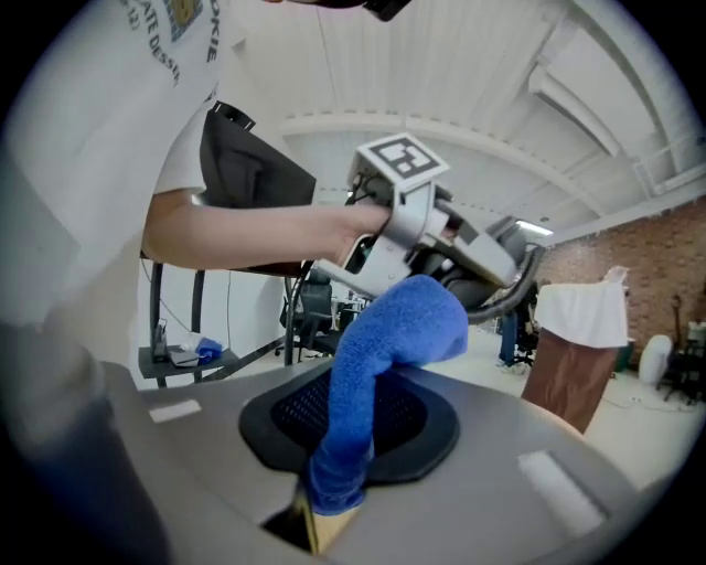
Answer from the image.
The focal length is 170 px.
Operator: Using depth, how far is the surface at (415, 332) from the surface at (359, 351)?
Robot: 3.1 cm
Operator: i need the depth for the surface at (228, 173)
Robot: 60.0 cm
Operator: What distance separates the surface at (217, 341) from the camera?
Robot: 116.9 cm
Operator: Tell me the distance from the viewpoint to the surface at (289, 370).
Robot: 7.8 cm
